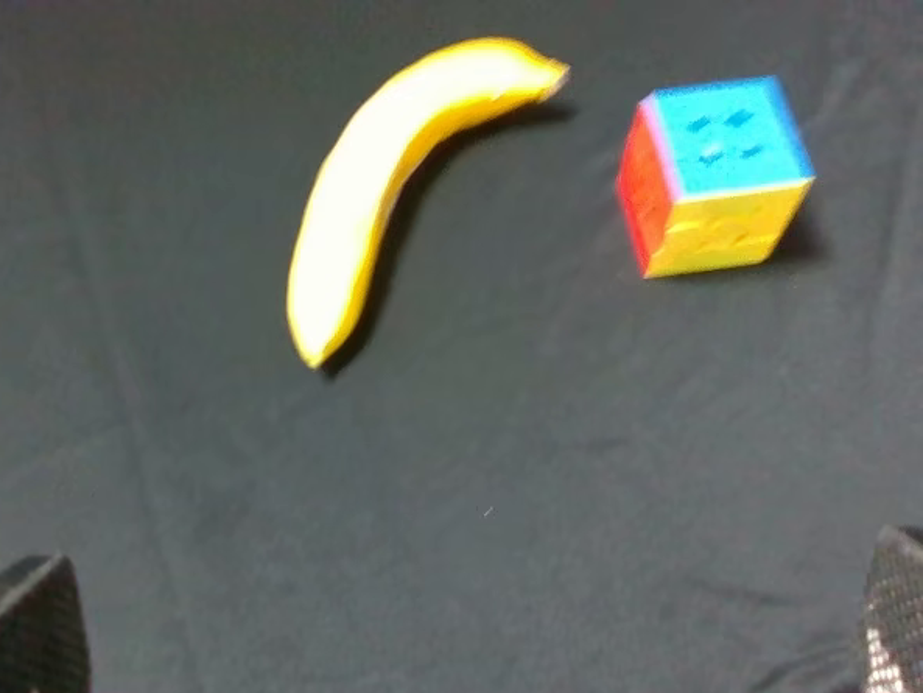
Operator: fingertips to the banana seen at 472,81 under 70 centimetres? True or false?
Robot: true
